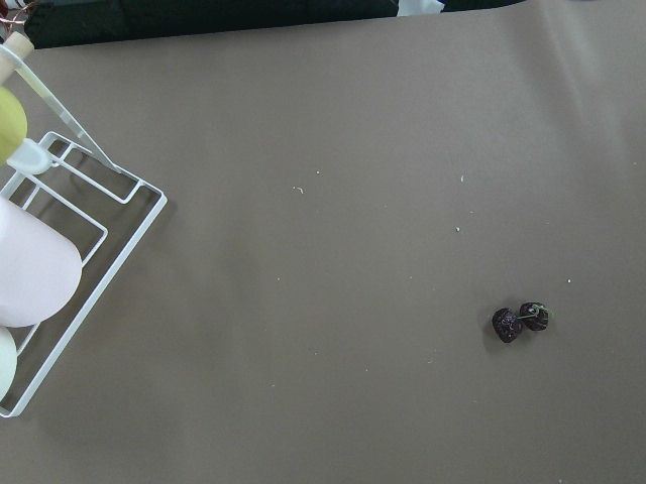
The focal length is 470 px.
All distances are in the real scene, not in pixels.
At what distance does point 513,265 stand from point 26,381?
1.485 ft

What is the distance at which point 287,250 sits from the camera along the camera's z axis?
1.467 ft

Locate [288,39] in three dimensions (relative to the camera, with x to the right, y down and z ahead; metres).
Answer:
(-0.039, -0.224, 0.512)

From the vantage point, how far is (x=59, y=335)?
0.41m

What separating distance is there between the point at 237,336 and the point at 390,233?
0.17 metres

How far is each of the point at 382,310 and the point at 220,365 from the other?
0.505 feet

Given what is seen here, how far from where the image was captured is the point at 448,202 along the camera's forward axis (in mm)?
471

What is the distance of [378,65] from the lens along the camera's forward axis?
1.675 ft

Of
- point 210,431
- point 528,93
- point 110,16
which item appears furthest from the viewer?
point 528,93

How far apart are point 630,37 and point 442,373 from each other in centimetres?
45.2

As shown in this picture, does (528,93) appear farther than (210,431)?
Yes

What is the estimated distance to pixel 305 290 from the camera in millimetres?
438

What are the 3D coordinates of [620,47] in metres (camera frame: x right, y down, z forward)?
(0.342, -0.227, 0.537)

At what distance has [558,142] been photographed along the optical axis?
0.50m

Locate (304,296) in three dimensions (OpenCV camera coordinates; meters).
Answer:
(-0.018, 0.049, 0.436)

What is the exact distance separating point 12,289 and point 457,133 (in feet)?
1.37

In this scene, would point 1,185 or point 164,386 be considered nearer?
point 164,386

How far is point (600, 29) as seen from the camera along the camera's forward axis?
0.54 m

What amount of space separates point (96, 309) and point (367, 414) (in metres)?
0.26

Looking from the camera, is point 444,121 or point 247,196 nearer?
point 247,196

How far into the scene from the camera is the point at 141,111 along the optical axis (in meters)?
0.48

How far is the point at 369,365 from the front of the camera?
42.3 centimetres

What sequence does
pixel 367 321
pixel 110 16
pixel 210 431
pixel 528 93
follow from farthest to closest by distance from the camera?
pixel 528 93 → pixel 110 16 → pixel 367 321 → pixel 210 431
